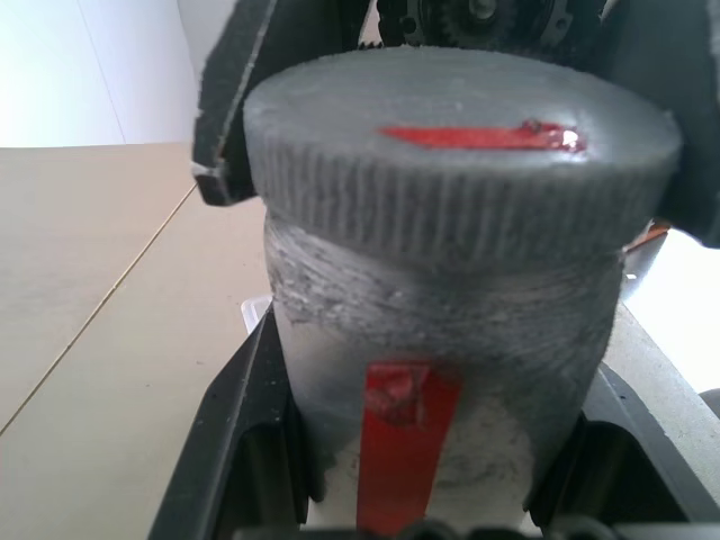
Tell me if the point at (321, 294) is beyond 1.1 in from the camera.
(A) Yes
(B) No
(A) Yes
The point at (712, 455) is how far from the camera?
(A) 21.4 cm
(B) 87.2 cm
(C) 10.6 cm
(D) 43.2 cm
(A) 21.4 cm
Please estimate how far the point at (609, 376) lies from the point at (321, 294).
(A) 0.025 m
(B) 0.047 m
(B) 0.047 m
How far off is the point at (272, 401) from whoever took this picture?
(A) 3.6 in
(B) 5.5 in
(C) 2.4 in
(C) 2.4 in
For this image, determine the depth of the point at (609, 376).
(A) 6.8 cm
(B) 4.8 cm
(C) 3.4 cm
(A) 6.8 cm
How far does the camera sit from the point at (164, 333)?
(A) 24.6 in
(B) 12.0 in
(B) 12.0 in
